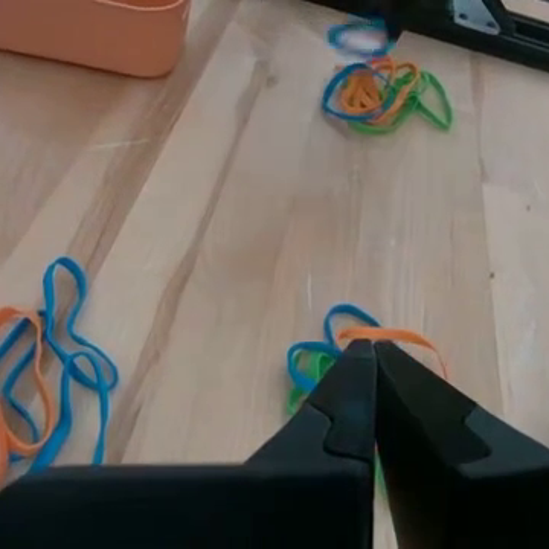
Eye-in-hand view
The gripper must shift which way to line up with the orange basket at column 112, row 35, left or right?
left
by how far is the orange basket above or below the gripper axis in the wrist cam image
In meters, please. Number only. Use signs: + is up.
0.092
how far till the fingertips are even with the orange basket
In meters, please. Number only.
0.276
